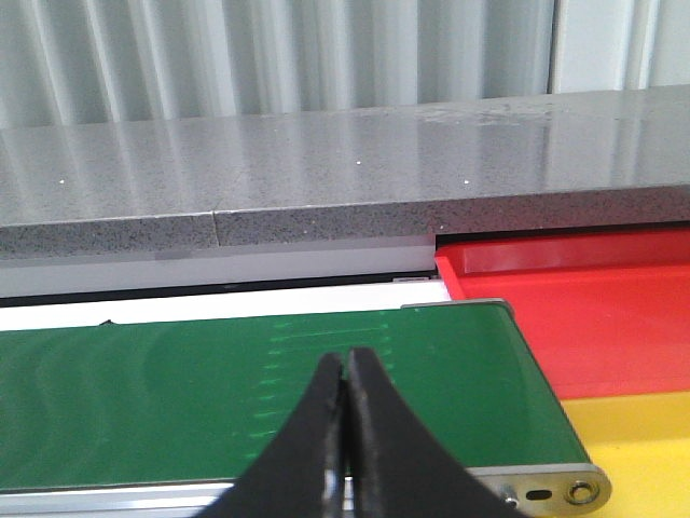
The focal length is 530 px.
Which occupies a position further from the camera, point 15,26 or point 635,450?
point 15,26

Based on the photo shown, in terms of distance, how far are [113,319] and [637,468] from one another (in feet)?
1.533

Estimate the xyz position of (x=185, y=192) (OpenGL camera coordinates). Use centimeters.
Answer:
(-17.4, 6.0, -59.5)

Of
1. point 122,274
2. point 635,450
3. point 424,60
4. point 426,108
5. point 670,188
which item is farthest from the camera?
point 424,60

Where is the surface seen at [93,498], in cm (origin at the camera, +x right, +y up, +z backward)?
(-11.7, -11.8, -25.2)

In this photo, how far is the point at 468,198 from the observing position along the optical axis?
1.711ft

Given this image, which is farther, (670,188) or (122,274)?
(122,274)

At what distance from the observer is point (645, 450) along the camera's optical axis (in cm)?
33.8

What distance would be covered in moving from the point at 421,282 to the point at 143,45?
2.692 feet

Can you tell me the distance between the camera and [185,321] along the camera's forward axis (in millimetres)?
384

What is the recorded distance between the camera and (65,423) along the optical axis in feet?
0.965

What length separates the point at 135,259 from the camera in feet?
1.832

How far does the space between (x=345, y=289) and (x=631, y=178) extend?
312 mm

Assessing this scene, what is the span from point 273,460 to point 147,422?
0.811ft

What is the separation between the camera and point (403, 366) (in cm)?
32.2

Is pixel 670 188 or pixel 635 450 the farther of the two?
pixel 670 188

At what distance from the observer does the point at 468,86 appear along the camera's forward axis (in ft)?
3.567

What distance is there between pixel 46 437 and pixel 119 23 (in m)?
0.987

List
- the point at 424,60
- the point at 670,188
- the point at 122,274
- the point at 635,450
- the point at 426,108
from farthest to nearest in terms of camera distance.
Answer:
the point at 424,60 → the point at 426,108 → the point at 122,274 → the point at 670,188 → the point at 635,450

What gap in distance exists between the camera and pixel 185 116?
3.713 ft

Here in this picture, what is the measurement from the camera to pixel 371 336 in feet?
1.159

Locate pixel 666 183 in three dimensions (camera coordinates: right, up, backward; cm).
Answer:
(31.8, 6.1, -52.3)

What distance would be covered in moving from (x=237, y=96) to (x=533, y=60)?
1.983 feet
